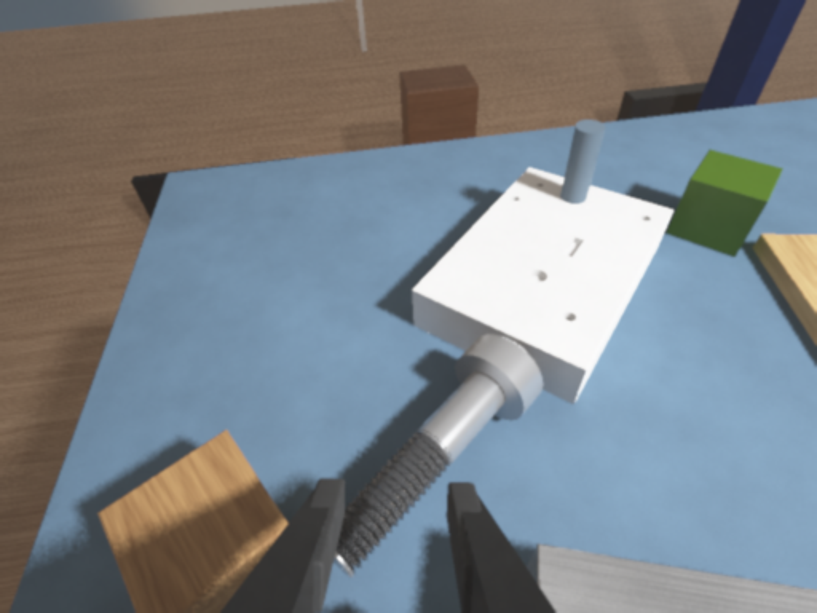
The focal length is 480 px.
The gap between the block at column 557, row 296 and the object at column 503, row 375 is 0.007 m.
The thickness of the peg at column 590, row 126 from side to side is 0.016 m.
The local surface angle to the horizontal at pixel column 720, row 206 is 90 degrees.
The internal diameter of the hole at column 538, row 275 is 0.010 m.
